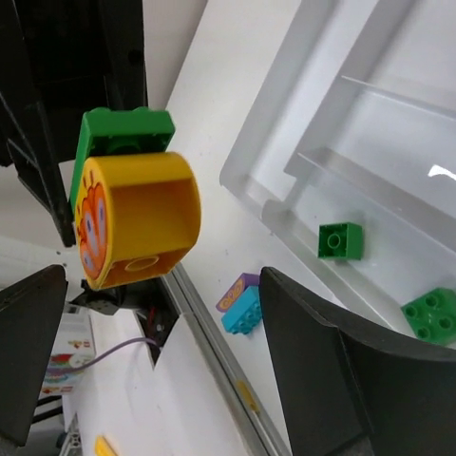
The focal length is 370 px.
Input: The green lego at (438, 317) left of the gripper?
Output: Nope.
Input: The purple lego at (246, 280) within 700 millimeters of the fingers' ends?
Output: Yep.
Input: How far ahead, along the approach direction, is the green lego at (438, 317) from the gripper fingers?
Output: Roughly 1.3 inches.
